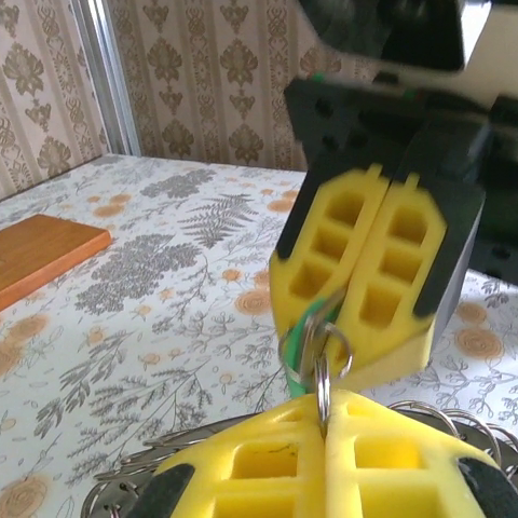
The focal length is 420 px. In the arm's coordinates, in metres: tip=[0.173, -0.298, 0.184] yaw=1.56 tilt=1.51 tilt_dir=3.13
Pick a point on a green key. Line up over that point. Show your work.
Green key: pixel (292, 348)
Going straight down, the gripper lands: below the image
Offset right in the image: about -0.008 m
Offset up in the image: about 0.020 m
Image right, in the arm's axes = (cos(yaw), sin(yaw)) = (cos(1.56), sin(1.56)) = (0.011, 1.000)
Image up, in the arm's axes = (-sin(yaw), cos(yaw)) = (-1.000, 0.011)
Move = offset right * image right + offset up * image up = -0.008 * (0.011, 1.000) + 0.020 * (-1.000, 0.011) = (-0.020, -0.008) m
New position = tip + move = (0.173, -0.298) + (-0.020, -0.008) = (0.153, -0.306) m
Distance to move = sqrt((-0.020)^2 + (-0.008)^2) = 0.022 m
Lined up to begin with (within 0.02 m)? 0.022 >= 0.02, so no
